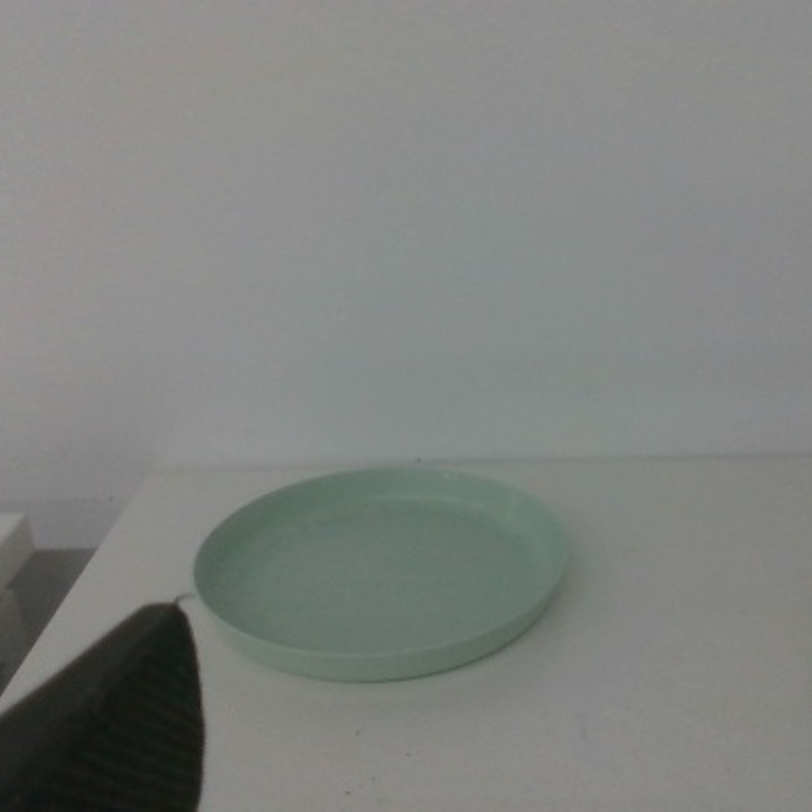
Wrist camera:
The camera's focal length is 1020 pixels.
Find the depth of the mint green bowl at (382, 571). In inches, please.
Answer:
20.9 inches
sideways move needed to align with the mint green bowl in inches?
Answer:
2.1 inches to the left
